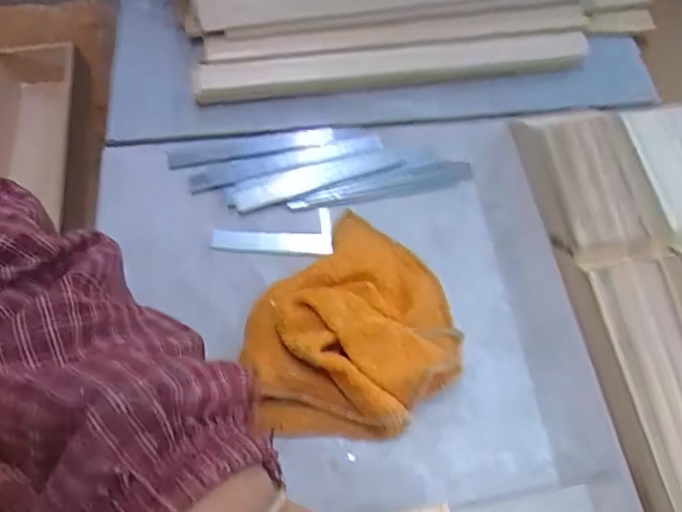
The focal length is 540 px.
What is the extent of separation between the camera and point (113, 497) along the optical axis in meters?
0.173

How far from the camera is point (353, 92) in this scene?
0.394 meters

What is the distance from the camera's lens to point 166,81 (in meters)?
0.485

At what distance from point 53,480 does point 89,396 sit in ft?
0.089

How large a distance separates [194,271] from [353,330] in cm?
11.8

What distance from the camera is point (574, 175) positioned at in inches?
13.03

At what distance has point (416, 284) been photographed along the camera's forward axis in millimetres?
330

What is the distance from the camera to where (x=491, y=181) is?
36.6 centimetres

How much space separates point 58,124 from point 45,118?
2.4 centimetres

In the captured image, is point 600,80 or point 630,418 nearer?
point 630,418

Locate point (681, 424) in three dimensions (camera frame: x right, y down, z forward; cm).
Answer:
(17.2, 8.5, 27.1)

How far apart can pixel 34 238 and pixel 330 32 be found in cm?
28.1

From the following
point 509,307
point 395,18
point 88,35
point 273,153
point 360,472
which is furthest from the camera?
point 88,35

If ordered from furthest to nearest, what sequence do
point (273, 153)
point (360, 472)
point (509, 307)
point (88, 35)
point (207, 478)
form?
point (88, 35), point (273, 153), point (509, 307), point (360, 472), point (207, 478)

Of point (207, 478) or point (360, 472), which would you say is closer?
point (207, 478)

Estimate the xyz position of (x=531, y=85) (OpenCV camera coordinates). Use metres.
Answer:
(0.142, -0.127, 0.401)

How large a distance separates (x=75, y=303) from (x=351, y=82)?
259 mm

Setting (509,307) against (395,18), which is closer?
(509,307)

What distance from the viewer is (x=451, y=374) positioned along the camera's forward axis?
29.6 centimetres

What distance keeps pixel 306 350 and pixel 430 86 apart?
23.2cm

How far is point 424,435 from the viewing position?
0.305m

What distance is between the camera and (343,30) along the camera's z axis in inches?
16.51

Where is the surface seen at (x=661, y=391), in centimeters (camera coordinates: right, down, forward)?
(16.5, 6.9, 27.6)
